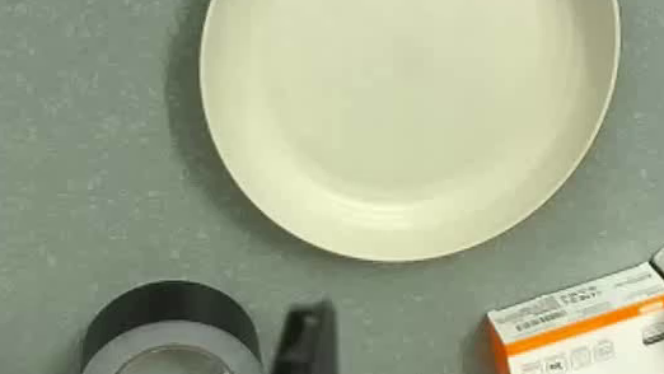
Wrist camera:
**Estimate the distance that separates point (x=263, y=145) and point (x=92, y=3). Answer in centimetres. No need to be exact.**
13 cm

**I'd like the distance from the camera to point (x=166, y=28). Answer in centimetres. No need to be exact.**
55 cm

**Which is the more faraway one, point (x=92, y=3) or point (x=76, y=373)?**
Point (x=76, y=373)

